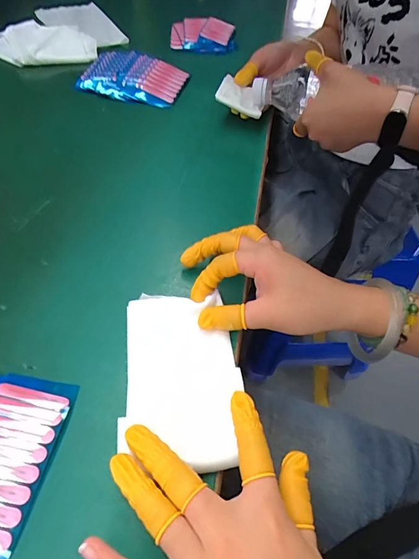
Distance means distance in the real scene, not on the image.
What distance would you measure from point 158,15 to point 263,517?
1.150 m

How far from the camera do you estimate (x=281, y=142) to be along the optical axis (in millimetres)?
669

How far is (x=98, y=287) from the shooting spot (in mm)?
337

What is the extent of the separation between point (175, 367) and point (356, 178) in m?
0.478

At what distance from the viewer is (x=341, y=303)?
0.940 ft

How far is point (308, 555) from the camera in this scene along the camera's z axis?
0.194 m

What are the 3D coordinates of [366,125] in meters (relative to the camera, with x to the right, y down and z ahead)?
(0.173, -0.170, 0.400)

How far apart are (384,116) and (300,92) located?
0.119 metres

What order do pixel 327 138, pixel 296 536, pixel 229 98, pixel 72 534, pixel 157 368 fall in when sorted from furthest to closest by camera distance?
pixel 229 98 → pixel 327 138 → pixel 157 368 → pixel 72 534 → pixel 296 536

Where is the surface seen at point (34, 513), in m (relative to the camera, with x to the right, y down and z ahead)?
(-0.109, 0.145, 0.228)

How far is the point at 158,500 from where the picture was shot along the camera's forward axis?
0.698 feet

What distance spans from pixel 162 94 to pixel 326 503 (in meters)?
0.572

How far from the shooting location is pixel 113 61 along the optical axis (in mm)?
569

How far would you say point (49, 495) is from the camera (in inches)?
9.23

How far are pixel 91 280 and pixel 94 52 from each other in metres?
0.486

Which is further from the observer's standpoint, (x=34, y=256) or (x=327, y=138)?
(x=327, y=138)

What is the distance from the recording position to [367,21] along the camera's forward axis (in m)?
0.477

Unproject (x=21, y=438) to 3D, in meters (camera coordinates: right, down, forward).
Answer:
(-0.126, 0.107, 0.246)

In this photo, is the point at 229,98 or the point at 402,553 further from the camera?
the point at 229,98

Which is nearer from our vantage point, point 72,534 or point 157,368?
point 72,534

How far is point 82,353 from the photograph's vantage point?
0.298 metres

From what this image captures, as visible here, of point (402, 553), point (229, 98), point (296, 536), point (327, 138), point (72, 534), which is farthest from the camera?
point (229, 98)

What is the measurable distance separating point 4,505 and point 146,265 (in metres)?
0.209
